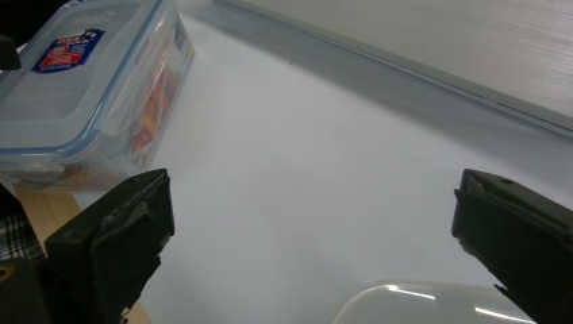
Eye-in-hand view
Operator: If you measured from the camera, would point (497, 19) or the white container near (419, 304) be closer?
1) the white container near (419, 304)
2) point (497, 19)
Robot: 1
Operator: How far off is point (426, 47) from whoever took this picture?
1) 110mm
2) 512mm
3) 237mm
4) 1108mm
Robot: 3
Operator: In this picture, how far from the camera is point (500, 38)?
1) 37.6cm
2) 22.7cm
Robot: 2
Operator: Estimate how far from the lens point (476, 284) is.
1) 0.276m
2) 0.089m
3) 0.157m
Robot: 3
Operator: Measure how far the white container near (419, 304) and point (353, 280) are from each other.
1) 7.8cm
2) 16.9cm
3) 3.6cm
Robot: 3
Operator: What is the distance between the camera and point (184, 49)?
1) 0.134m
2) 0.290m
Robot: 2
